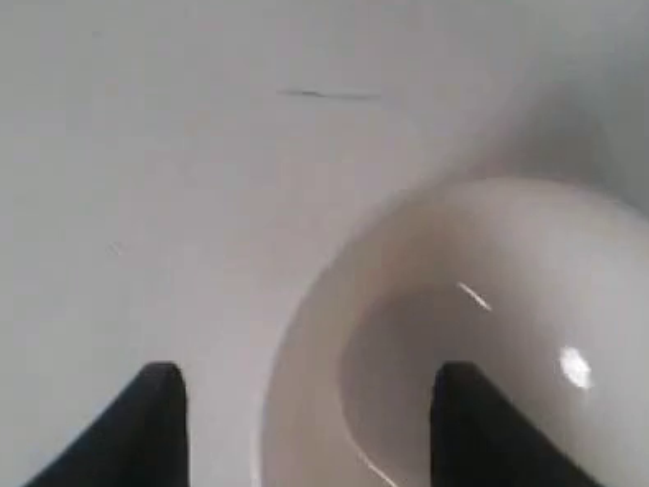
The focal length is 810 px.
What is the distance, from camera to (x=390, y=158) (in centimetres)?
22.5

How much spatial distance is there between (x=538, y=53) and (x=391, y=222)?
67 mm

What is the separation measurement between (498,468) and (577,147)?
0.171 meters

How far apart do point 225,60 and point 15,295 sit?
3.24 inches

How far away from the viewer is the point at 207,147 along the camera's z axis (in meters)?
0.217

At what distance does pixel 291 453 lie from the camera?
22.8cm

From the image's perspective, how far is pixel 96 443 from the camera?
9.2 cm

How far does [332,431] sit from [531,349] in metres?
0.063

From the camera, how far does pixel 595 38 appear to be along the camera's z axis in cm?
24.2

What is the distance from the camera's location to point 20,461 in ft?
0.684

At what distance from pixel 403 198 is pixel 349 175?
1.7 centimetres

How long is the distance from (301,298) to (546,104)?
9.2cm

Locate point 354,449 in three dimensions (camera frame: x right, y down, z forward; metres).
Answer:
(0.008, 0.058, 0.232)

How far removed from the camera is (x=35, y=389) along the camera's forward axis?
0.210 m

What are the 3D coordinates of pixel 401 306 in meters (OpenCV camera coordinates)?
(0.022, 0.018, 0.230)

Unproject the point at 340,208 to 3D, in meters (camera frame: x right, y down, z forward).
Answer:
(0.005, -0.010, 0.223)

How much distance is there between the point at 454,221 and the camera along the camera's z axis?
0.748ft

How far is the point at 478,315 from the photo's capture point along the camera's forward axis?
235 mm
